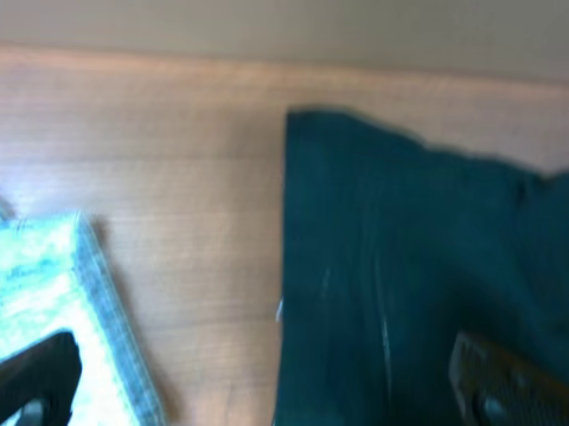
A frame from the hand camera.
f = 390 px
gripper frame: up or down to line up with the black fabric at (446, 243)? down
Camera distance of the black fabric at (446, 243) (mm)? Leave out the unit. 337
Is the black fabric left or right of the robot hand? right
